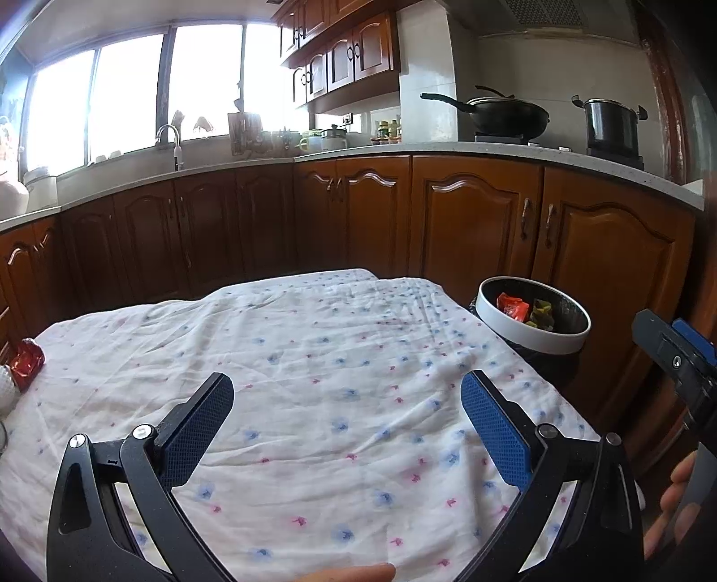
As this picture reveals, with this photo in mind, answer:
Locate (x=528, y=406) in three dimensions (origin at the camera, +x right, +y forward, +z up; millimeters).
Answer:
(180, 212, -110)

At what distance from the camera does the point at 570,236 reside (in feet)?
1.653

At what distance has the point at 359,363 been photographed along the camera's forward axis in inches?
11.81

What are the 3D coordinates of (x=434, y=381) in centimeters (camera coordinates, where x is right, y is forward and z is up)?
(8.9, 26.0, -8.8)

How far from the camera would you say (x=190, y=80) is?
1.404m

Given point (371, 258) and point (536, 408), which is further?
point (371, 258)

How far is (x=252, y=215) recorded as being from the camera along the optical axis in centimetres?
148.9

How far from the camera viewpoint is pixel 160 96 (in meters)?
1.329

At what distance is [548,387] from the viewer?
0.753 ft

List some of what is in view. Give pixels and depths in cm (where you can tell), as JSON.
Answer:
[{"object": "red crumpled wrapper", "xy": [26, 362]}, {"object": "wok", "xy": [507, 114], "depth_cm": 66.0}, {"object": "floral cloth", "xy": [314, 358], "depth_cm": 31.0}, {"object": "sink tap", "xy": [178, 154], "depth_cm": 140.2}, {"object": "pot", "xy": [611, 125]}]

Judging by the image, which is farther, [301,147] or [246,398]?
[301,147]

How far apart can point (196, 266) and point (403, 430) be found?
4.914 feet

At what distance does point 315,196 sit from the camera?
1407 millimetres

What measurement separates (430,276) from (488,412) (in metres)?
0.890

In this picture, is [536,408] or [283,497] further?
[536,408]

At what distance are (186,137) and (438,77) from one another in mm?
1666

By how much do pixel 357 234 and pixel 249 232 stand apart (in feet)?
2.259

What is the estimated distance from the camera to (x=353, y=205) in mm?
1172
